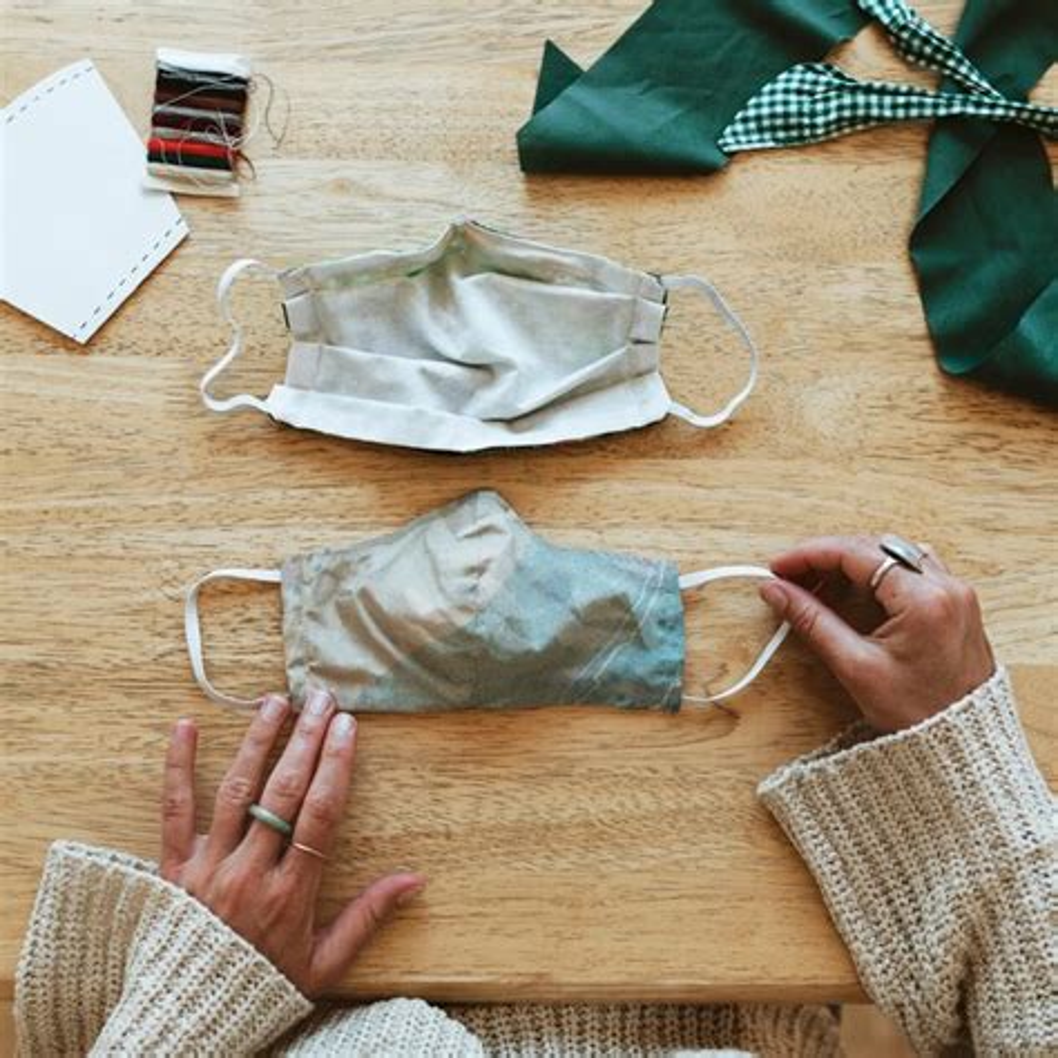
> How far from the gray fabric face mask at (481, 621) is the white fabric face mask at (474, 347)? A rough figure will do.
0.15 m
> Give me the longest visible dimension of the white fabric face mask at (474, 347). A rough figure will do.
0.29 m
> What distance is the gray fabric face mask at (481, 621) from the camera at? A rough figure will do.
1.02 m
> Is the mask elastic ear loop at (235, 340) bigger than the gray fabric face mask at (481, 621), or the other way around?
The gray fabric face mask
